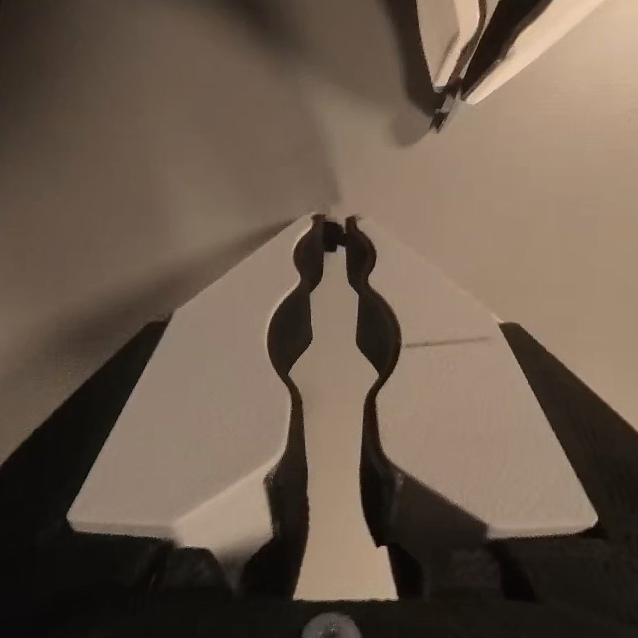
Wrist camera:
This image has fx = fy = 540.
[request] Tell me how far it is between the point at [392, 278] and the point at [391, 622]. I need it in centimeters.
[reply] Best guess: 6.5 centimeters.
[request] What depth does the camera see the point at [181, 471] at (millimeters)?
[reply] It's 74 millimeters away.
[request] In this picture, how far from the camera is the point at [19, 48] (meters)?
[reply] Somewhere near 0.139 meters.
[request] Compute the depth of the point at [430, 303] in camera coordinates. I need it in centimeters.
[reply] Estimated at 10.1 centimeters.
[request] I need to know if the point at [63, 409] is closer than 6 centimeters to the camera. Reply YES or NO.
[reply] NO
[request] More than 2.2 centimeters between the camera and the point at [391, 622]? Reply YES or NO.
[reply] YES
